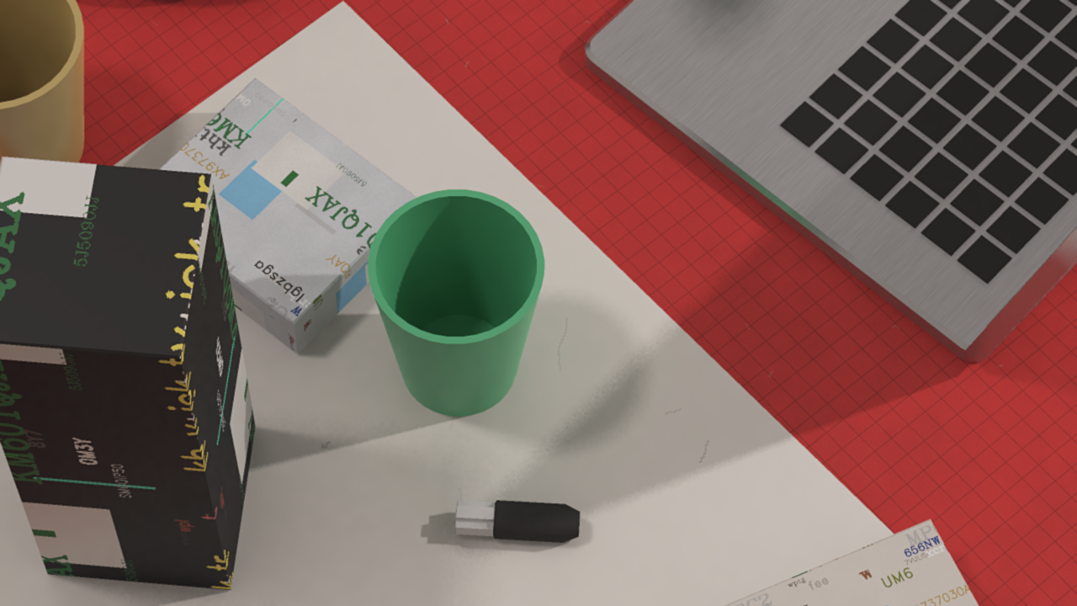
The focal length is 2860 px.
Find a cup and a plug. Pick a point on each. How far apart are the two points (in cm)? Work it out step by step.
Cup: at (457, 291), depth ≈ 115.1 cm
Plug: at (517, 520), depth ≈ 111.1 cm
Offset in the image plane ≈ 9.2 cm
Depth offset = 115.1 - 111.1 = 4.0 cm
Distance = √(offset in the image plane² + depth offset²) = √(9.2² + 4.0²) = 10.0 cm
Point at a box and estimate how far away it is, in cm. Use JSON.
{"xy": [289, 211], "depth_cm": 115.9}
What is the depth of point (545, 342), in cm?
116.3
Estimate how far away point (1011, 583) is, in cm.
111.5
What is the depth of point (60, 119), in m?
1.148
